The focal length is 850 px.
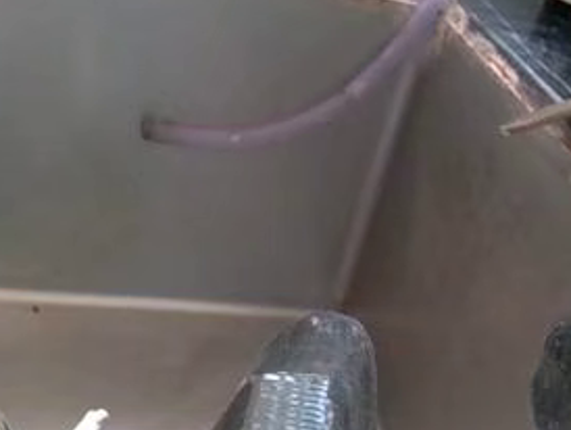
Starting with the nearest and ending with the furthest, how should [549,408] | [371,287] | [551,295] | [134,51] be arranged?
[549,408], [551,295], [134,51], [371,287]

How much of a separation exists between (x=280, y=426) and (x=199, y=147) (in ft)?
1.392

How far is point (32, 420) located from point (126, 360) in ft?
0.216

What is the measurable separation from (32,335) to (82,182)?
0.092 meters

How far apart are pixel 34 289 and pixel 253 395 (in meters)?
0.467

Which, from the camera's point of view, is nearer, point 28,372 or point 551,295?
point 551,295

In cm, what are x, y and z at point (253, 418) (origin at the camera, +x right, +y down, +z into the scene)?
(-0.3, 1.7, 6.9)

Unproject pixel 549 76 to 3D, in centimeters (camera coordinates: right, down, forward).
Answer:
(11.9, -6.3, 36.8)

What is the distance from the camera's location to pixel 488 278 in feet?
1.220

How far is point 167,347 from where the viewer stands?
0.507 metres

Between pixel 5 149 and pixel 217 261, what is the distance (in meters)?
0.136

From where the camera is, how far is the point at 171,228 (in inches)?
20.04

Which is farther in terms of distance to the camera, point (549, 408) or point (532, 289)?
point (532, 289)

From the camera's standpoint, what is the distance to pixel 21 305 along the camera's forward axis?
0.509m

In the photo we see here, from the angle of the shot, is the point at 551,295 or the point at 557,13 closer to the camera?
the point at 551,295

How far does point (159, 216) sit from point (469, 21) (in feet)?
0.689

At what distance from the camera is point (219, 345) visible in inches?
20.40

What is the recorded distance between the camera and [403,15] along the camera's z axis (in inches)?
18.20

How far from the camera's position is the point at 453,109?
42.3cm

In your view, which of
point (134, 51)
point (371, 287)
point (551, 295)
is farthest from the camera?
point (371, 287)

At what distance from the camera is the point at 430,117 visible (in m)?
0.449

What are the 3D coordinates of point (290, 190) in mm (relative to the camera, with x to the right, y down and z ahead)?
(4, -14, 508)

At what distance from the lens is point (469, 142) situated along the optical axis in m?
0.403
